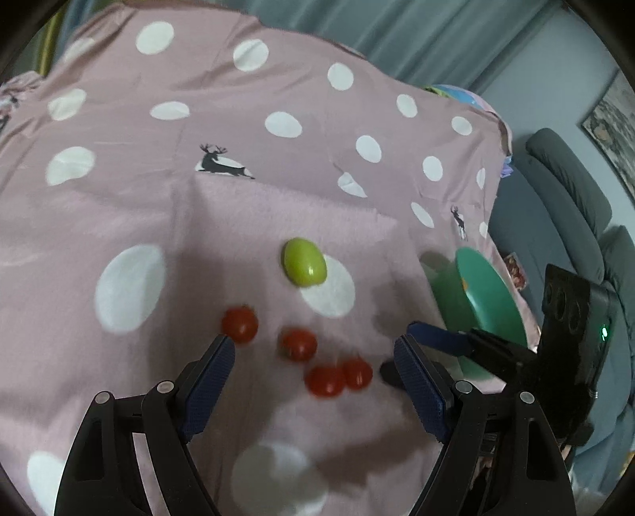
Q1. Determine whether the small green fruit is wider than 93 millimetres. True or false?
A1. False.

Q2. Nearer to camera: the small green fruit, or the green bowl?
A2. The small green fruit.

